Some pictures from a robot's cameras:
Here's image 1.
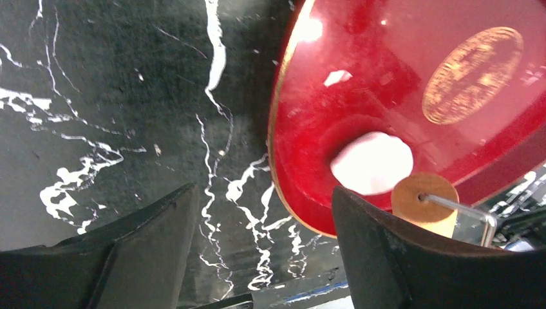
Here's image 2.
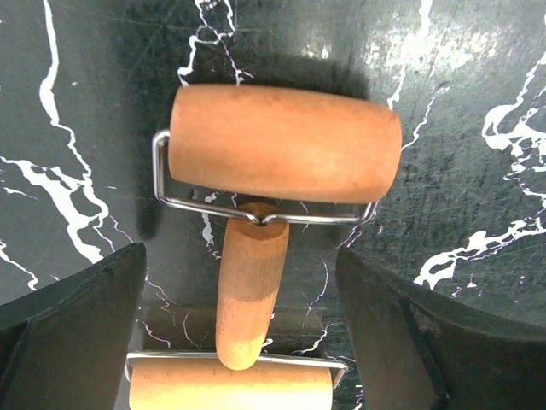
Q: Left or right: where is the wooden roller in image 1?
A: right
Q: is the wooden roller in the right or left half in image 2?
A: left
